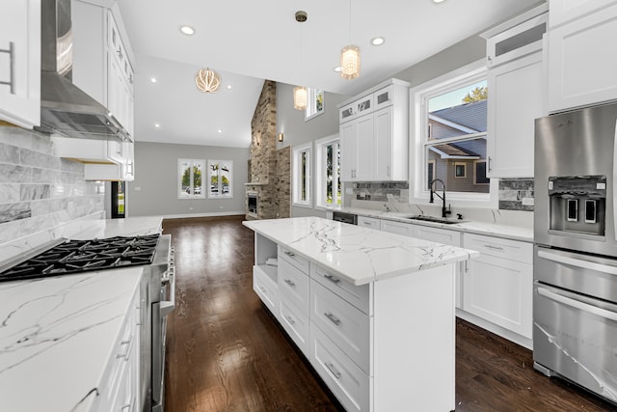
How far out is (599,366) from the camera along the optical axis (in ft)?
5.01

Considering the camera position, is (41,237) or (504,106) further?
(504,106)

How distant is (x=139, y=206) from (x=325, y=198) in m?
7.37

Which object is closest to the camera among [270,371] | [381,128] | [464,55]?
[270,371]

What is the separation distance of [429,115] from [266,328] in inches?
127

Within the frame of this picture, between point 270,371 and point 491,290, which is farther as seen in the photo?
point 491,290

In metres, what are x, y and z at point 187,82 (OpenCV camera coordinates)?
(-3.32, -3.38, 7.46)

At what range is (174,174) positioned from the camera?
1019 centimetres

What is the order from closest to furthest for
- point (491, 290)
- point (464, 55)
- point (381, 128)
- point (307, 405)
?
point (307, 405) < point (491, 290) < point (464, 55) < point (381, 128)

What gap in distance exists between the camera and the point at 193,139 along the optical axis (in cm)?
1002

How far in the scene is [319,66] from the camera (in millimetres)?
3715

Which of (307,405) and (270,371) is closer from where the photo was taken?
(307,405)

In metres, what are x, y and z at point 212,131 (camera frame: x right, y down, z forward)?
(-3.42, -2.65, 9.70)

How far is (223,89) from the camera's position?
25.7 feet

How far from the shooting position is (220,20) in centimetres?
277

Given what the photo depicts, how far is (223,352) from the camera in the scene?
6.72 feet

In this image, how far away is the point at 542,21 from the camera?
2096mm

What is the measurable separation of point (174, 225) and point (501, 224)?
29.1 feet

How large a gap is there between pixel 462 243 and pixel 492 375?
1005mm

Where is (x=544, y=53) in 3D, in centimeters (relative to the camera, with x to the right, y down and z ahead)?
(162, -105, 187)

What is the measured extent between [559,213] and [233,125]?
931 cm

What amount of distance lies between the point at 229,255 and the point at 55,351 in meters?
4.48

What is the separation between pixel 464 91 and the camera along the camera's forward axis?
319cm
